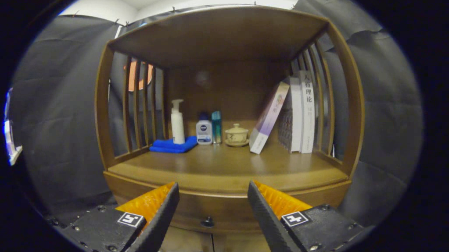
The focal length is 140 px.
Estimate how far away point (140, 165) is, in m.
0.321
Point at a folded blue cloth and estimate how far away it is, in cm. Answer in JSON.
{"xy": [172, 145], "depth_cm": 44.7}
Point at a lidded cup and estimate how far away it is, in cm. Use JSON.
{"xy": [236, 135], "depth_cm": 46.6}
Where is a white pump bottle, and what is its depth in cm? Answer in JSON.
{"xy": [177, 122], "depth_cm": 50.4}
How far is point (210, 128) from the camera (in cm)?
52.9
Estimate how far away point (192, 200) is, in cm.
21.1
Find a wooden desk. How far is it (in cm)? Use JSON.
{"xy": [219, 172], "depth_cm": 28.7}
